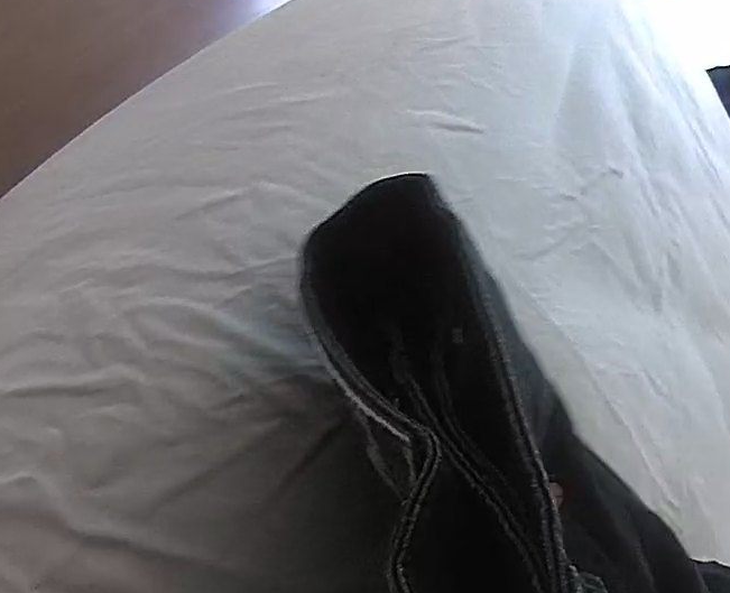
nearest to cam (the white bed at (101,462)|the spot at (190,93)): the white bed at (101,462)
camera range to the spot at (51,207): 23.6 cm
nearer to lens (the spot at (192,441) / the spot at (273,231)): the spot at (192,441)
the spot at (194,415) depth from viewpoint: 21.0 cm
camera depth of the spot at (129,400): 20.2 cm
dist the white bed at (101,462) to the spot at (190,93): 18.5 cm
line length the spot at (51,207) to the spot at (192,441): 10.4 cm
